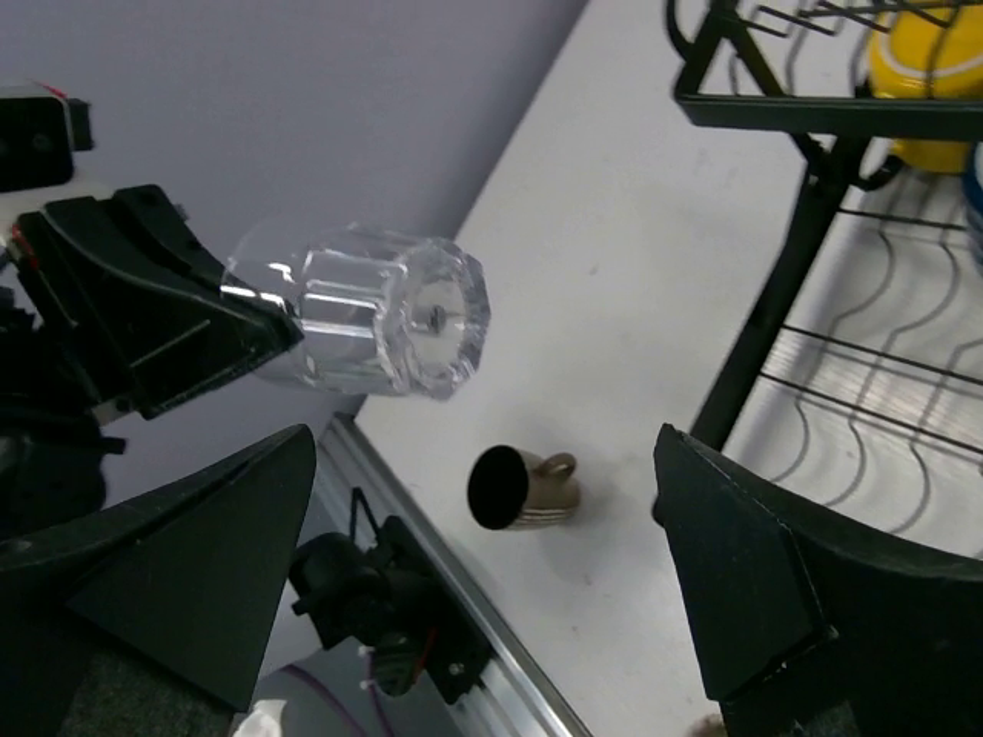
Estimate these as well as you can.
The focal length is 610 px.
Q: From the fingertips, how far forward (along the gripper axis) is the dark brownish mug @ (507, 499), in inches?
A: ~6.4 in
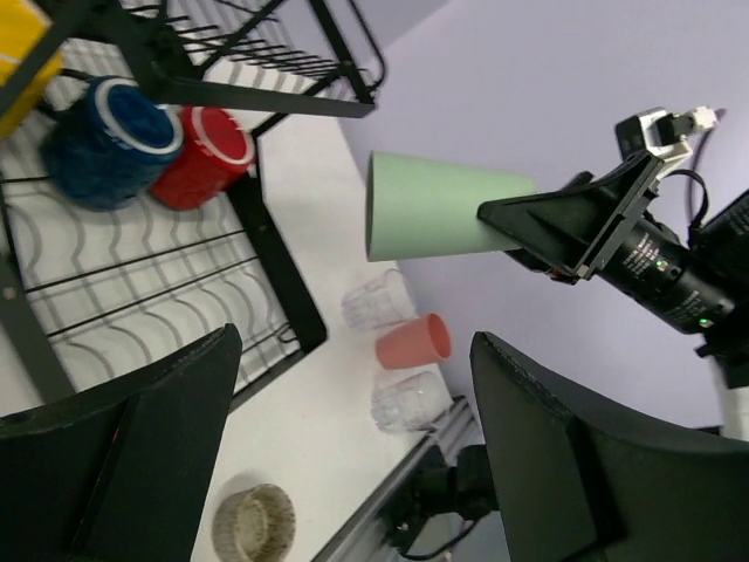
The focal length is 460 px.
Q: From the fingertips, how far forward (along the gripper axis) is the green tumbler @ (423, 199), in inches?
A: ~7.1 in
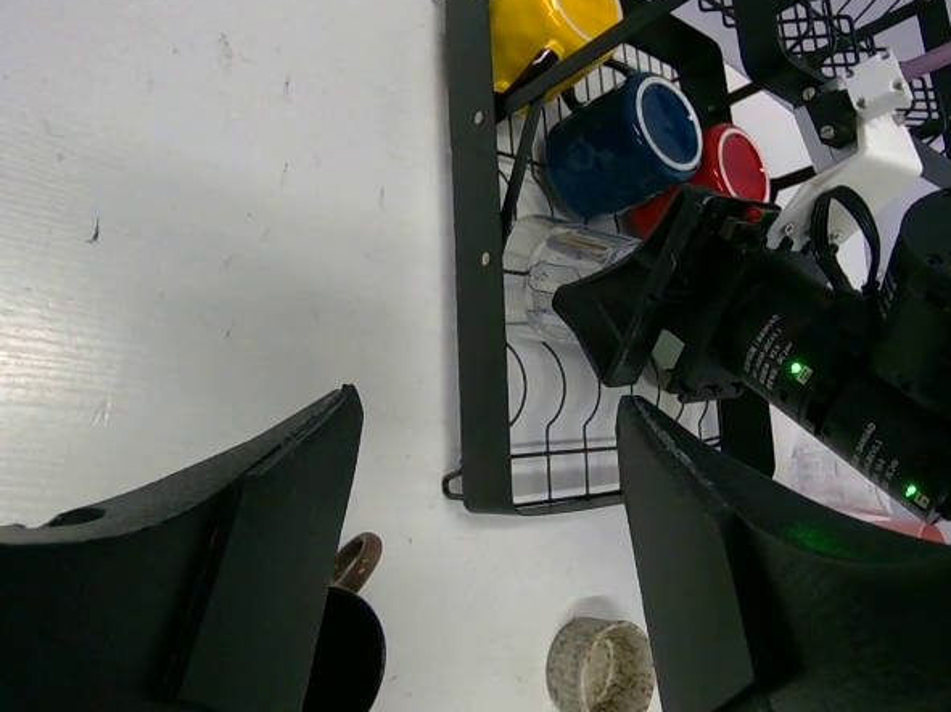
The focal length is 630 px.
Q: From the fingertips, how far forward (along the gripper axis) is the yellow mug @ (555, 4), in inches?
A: ~12.6 in
